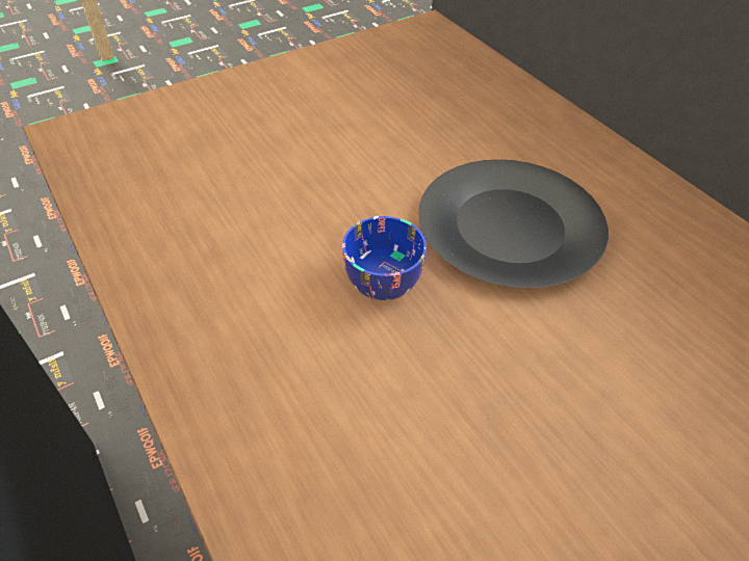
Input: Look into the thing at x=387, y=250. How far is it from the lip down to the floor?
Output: Approx. 5 cm
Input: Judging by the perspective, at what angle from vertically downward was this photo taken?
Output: Approx. 42°
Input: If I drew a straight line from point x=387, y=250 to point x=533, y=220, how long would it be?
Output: Approx. 22 cm
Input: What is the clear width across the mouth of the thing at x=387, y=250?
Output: Approx. 10 cm
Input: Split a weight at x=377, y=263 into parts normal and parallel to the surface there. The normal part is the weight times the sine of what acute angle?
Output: Approx. 90°
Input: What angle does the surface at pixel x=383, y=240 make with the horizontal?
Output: Approx. 77°
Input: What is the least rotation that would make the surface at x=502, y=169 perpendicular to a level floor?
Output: Approx. 78°
